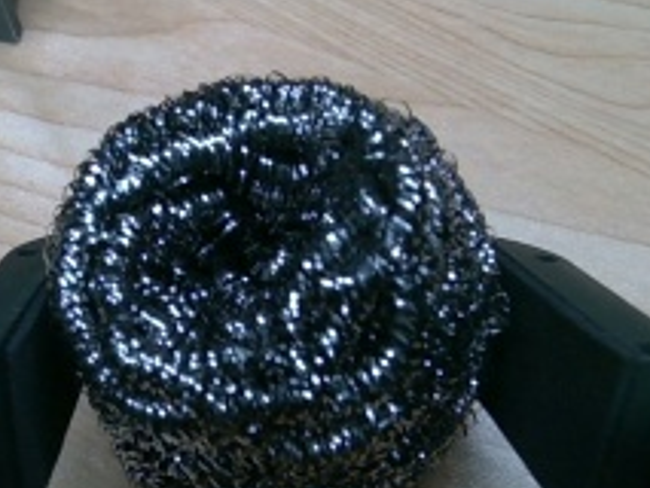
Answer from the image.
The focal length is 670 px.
[request] Estimate the camera's range to point (260, 233). Use a full sentence.
[reply] From the lens, point (260, 233) is about 7.3 centimetres away.
[request] What's the range from the camera to point (312, 126)? Use a full sentence.
[reply] The camera's distance to point (312, 126) comes out to 7.4 centimetres.
[request] Measure the straight-line distance from point (312, 126) to point (245, 437). Use a full sentence.
[reply] Point (312, 126) and point (245, 437) are 3.4 centimetres apart.
[request] Give the depth of point (154, 80) relative to the camera. Use a full sentence.
[reply] In this image, the depth of point (154, 80) is roughly 13.9 centimetres.
[request] Camera-to-point (175, 373) range? Use a full sentence.
[reply] Point (175, 373) appears at a camera distance of 6.5 centimetres.
